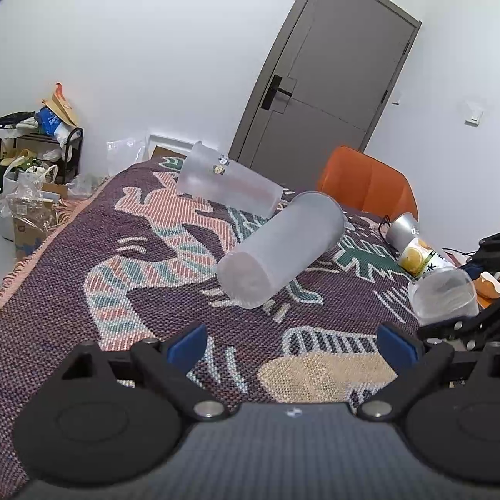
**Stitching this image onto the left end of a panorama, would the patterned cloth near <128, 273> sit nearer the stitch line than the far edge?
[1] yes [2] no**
2

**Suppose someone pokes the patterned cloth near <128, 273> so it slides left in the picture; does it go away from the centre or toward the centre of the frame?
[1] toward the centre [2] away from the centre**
2

